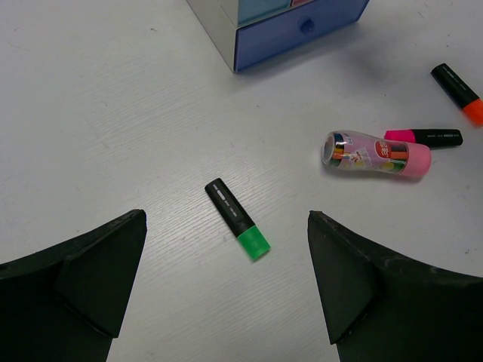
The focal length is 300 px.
What's the biggest dimension of the green-capped black marker @ <237, 219> in cm? Just the number. -> 10.4
Any idea how wide the green-capped black marker @ <237, 219> is in cm? Just the number. -> 2.5
Can you tell how far the green cap @ <252, 240> is from the camera in cm? Just the number. -> 33.8
How wide is the green cap @ <252, 240>, so I know how far to open the claw in cm? Just the number. -> 2.5
What's the distance from my viewpoint to the green-capped black marker @ <237, 219> in cm? Just the number. -> 34.6
